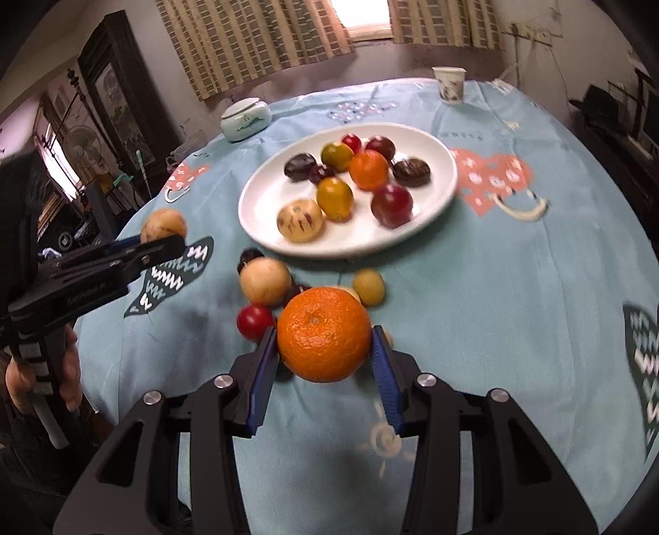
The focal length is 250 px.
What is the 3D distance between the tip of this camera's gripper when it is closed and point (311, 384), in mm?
63

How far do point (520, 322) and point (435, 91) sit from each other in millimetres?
581

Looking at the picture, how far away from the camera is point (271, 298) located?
0.206 m

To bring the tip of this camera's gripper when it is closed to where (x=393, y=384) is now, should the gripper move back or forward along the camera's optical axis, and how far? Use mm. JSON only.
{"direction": "back", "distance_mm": 55}

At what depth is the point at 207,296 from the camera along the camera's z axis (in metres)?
0.254

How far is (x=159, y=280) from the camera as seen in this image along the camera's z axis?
0.302 metres

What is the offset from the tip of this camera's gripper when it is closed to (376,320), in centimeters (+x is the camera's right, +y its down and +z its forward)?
(3.8, 0.3, 6.0)

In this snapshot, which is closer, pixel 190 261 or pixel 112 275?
pixel 112 275

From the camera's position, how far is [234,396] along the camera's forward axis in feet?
0.228

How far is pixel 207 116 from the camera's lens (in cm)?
124.3

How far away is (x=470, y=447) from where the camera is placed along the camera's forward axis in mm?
111

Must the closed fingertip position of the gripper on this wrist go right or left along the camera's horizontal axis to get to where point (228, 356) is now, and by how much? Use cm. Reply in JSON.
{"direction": "left", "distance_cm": 8.7}

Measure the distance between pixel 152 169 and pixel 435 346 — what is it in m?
1.917

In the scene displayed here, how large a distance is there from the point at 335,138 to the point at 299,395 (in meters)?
0.344

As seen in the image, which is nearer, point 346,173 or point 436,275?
point 436,275

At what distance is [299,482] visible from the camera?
4.84 inches

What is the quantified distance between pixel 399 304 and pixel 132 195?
2.399 meters

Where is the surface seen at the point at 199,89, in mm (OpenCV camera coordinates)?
(-707, -1005, 1014)

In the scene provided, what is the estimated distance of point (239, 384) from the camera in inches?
2.91

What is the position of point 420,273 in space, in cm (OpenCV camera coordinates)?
(8.0, 0.3, 20.4)

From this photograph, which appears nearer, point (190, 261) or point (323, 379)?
point (323, 379)

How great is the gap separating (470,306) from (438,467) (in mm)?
158

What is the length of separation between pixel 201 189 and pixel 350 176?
0.314 meters

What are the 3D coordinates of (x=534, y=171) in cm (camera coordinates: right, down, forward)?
(27.3, -12.8, 23.0)

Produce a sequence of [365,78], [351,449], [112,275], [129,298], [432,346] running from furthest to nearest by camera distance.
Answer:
[365,78] > [129,298] > [432,346] > [351,449] > [112,275]

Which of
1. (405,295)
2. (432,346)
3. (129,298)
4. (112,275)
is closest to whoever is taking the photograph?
(112,275)

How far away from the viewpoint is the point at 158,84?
3.385 ft
